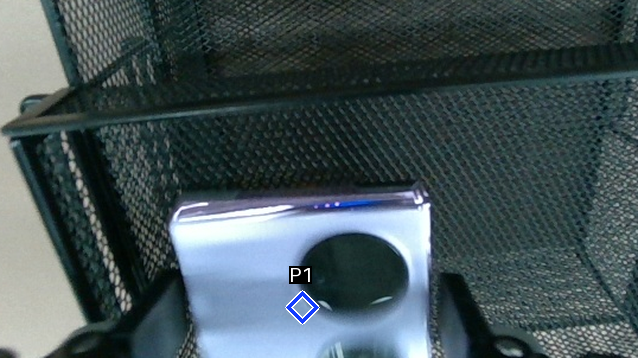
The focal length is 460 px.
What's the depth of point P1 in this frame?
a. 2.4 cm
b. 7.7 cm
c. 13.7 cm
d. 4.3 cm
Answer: c
